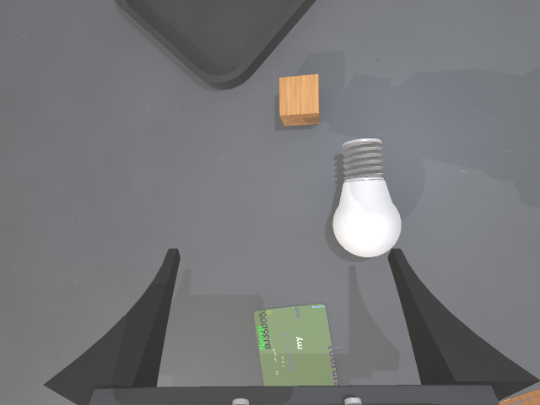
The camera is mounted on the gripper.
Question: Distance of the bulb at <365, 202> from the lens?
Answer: 183 millimeters

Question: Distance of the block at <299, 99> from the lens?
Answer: 204 millimeters

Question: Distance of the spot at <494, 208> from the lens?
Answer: 204 millimeters

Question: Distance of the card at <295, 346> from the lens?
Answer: 225 millimeters

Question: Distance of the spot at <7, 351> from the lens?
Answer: 273 millimeters

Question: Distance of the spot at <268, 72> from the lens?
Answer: 236 millimeters

